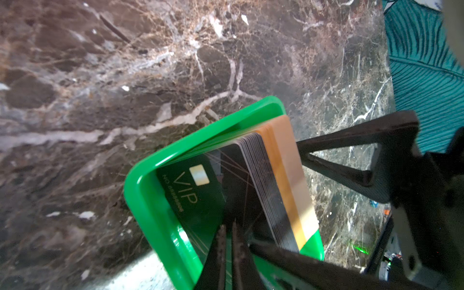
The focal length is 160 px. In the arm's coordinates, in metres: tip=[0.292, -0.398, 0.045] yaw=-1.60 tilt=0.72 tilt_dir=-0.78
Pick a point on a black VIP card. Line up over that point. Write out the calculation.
Black VIP card: at (193, 196)
Spot straight below the gripper: (204, 215)
Error right in the picture ≈ -0.015 m
Error up in the picture ≈ 0.020 m
Picture right, in the arm's axes = (cos(yaw), sin(yaw)) = (cos(-1.60), sin(-1.60)) = (-0.029, -1.000)
Picture up, in the arm's axes = (-sin(yaw), cos(yaw)) = (1.000, -0.029)
Move = error right · picture right + error up · picture up = -0.015 · (-0.029, -1.000) + 0.020 · (1.000, -0.029) = (0.020, 0.014) m
Target = tip + move = (0.292, -0.398) + (0.020, 0.014) = (0.312, -0.384) m
Distance to move = √(0.020² + 0.014²) = 0.024 m
Lined up before moving (within 0.02 m)? 0.024 ≥ 0.02, so no
